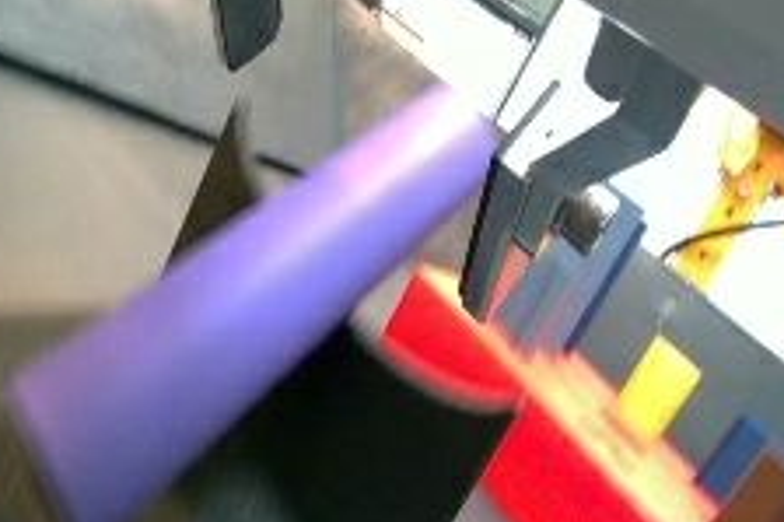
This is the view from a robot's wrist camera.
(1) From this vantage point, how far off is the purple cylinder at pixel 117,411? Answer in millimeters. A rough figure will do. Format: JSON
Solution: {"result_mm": 105}
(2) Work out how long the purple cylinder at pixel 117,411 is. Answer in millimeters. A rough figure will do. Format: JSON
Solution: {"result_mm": 142}
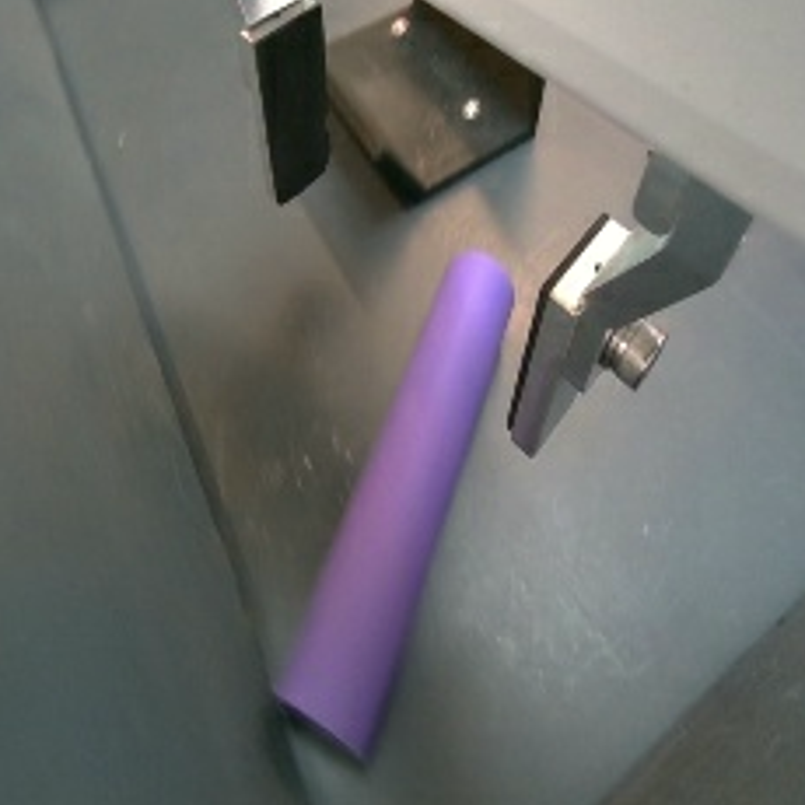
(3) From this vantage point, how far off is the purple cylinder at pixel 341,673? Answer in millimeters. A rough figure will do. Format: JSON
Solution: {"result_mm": 162}
